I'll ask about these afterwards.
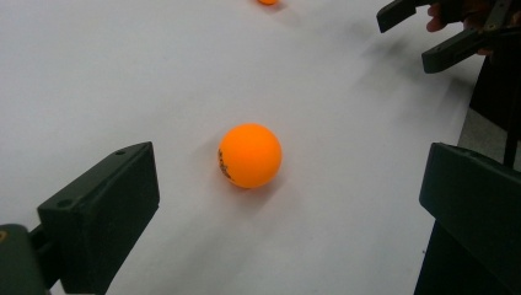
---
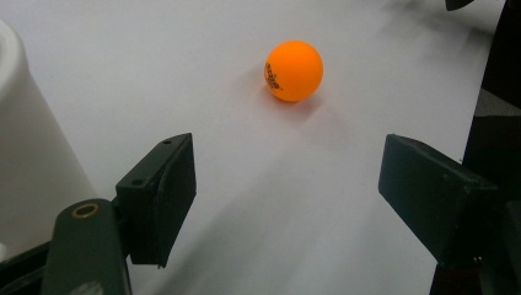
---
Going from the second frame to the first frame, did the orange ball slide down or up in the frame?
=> Down.
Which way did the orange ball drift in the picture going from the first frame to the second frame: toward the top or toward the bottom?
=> Toward the top.
